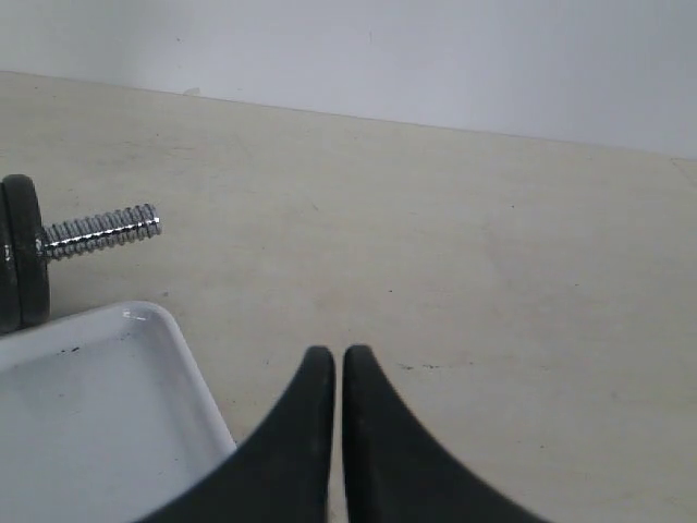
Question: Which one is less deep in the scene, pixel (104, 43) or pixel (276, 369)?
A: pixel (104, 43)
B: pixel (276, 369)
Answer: B

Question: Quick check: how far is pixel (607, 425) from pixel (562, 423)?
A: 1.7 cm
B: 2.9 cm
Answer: B

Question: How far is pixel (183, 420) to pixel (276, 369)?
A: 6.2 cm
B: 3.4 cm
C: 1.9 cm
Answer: A

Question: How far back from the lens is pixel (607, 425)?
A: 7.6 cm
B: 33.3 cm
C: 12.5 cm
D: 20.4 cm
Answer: B

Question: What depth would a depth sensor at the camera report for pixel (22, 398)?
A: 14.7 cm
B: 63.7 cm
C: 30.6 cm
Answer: C

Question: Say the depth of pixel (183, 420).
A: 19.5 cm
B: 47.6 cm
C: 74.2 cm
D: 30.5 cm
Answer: D

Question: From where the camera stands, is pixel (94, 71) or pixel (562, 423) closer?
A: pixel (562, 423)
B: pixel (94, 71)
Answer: A

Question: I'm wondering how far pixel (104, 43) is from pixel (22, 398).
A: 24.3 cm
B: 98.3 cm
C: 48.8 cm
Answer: C

